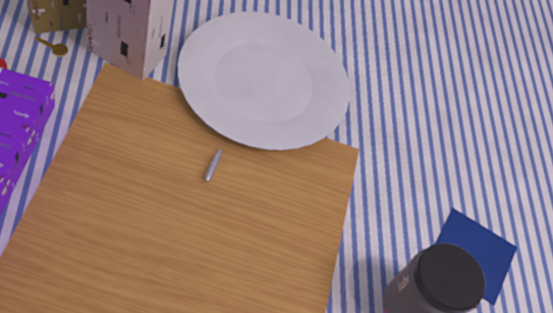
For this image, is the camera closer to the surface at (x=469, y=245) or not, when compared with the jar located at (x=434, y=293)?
no
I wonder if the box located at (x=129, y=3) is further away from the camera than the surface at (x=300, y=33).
no
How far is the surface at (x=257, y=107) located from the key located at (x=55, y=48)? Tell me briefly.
About 29.3 cm.
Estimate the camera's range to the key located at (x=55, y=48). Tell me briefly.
94.3 cm from the camera.
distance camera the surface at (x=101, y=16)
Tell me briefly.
Looks like 88.8 cm.
